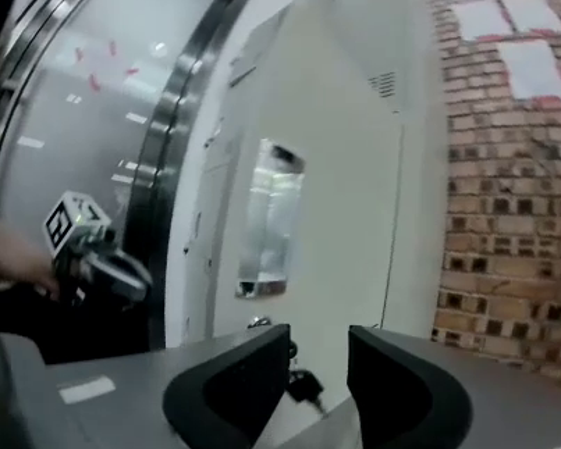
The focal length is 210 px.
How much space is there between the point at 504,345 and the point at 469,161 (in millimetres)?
560

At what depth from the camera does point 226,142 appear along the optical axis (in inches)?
32.74

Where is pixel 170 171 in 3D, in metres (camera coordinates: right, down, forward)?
(-0.485, -0.229, 0.888)

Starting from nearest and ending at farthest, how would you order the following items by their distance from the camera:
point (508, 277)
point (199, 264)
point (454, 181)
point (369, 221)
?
point (369, 221)
point (508, 277)
point (454, 181)
point (199, 264)

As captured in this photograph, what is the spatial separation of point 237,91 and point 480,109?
97.9 centimetres

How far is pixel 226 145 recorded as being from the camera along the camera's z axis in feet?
2.695

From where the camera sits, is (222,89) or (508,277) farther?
(222,89)

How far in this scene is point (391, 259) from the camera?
0.920 feet

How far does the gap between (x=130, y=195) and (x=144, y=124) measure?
0.347m

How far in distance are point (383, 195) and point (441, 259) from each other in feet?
1.383

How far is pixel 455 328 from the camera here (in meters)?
0.440

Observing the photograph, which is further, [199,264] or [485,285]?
[199,264]

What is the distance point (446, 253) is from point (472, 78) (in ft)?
2.079

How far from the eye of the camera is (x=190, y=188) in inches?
36.99

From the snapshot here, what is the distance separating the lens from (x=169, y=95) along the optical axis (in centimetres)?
96.1

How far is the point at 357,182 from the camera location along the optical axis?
238 millimetres

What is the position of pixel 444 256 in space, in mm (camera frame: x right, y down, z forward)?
(486, 95, 503)

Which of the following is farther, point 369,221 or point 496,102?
point 496,102

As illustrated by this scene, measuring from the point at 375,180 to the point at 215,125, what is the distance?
0.949 m

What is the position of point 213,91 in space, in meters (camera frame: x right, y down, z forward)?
(-0.359, -0.673, 0.978)

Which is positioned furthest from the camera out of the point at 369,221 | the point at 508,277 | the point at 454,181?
the point at 454,181

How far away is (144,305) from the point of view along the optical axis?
0.809 metres

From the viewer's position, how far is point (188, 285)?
87.6 cm
